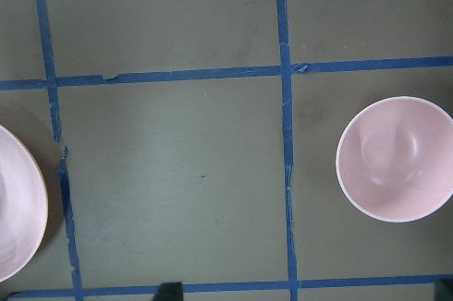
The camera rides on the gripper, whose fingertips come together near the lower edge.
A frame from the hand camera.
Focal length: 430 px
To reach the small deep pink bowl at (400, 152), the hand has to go right.
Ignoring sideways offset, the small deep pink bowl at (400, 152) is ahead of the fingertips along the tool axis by 0.29 metres.
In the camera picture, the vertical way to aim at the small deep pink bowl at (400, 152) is up.
